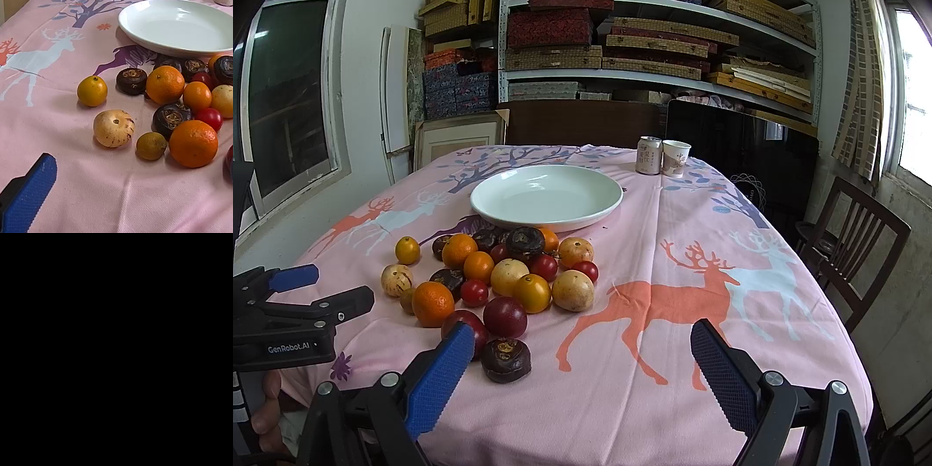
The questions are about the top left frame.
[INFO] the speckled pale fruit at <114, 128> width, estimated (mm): 41
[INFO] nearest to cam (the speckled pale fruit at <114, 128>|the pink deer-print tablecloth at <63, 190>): pink deer-print tablecloth
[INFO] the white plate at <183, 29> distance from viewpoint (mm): 424
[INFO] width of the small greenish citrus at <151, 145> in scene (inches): 1.1
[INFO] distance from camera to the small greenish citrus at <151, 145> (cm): 19.8
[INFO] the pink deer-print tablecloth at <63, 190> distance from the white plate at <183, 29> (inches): 14.7
